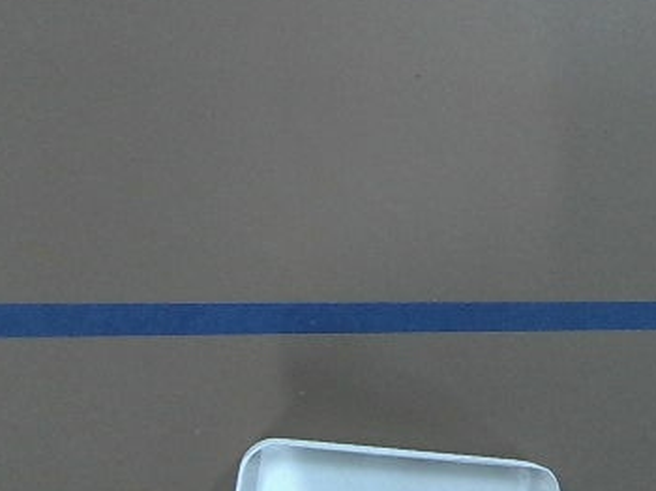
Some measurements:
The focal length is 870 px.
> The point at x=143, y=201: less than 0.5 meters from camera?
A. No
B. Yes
B
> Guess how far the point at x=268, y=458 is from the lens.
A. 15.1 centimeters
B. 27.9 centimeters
B
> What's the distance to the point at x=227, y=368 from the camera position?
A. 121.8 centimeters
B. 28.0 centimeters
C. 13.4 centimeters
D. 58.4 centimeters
B
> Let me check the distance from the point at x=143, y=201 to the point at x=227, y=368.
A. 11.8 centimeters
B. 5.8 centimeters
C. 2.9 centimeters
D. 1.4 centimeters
B
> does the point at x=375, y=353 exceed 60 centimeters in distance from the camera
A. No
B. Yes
A
